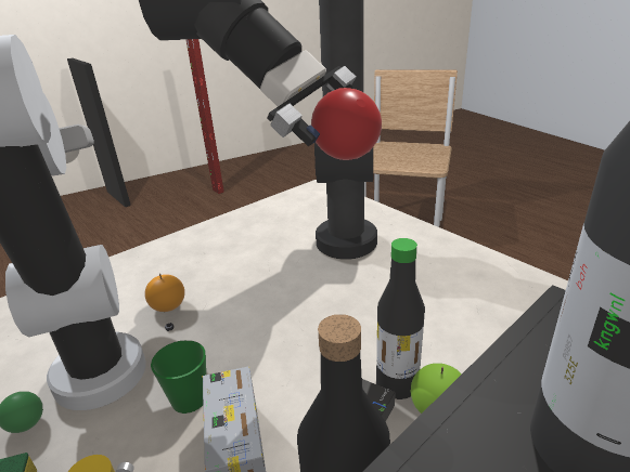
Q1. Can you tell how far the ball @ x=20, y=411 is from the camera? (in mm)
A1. 602

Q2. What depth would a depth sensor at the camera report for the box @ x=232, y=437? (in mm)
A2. 508

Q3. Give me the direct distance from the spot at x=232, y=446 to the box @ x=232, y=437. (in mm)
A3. 11

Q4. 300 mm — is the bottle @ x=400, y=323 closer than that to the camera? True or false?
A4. False

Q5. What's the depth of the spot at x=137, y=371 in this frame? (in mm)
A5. 682

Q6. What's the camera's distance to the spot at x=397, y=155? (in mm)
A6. 2442

